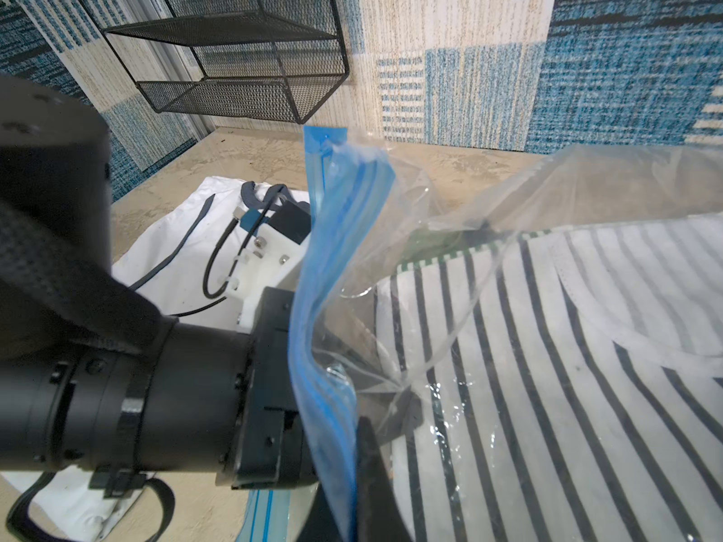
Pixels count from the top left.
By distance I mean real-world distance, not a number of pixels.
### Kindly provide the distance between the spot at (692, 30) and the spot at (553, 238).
Roughly 8.9 in.

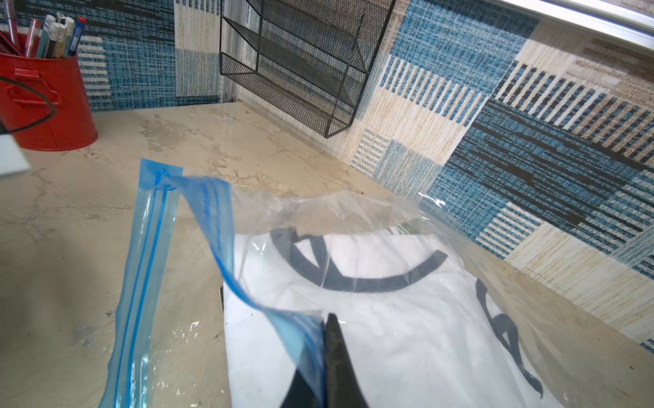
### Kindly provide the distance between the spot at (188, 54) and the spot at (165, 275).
Roughly 22.6 in.

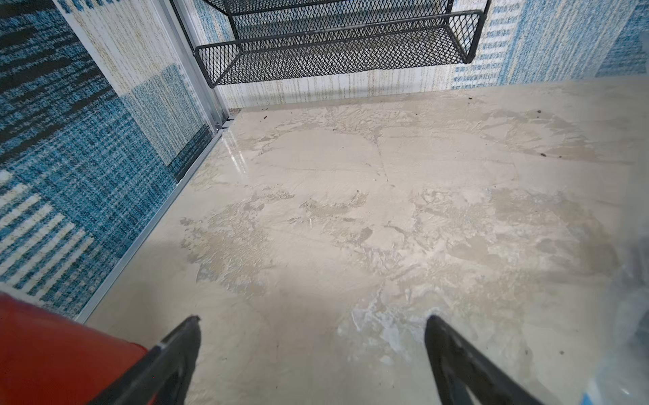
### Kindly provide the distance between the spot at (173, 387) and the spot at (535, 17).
Roughly 20.0 in.

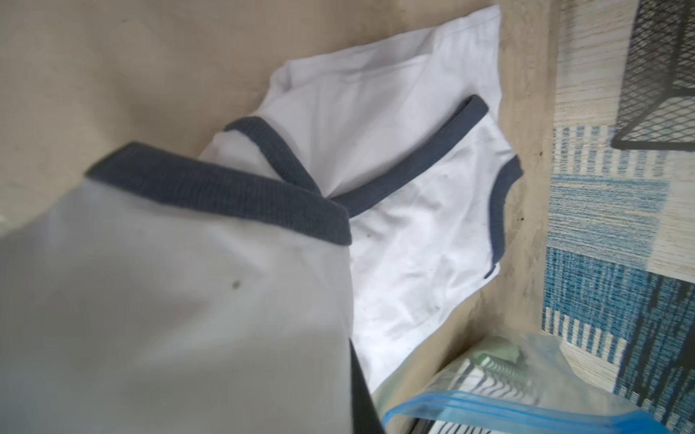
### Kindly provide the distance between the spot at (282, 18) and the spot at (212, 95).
Roughly 2.0 in.

